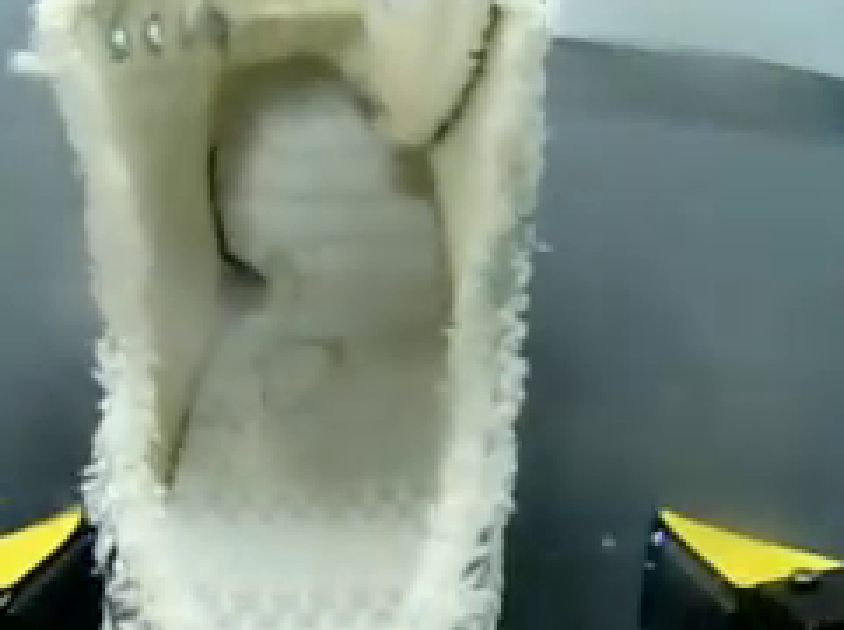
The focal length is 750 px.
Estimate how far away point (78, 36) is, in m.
0.123
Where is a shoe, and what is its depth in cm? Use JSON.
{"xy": [309, 316], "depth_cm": 18.4}
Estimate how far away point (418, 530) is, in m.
0.144
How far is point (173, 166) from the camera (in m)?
0.158
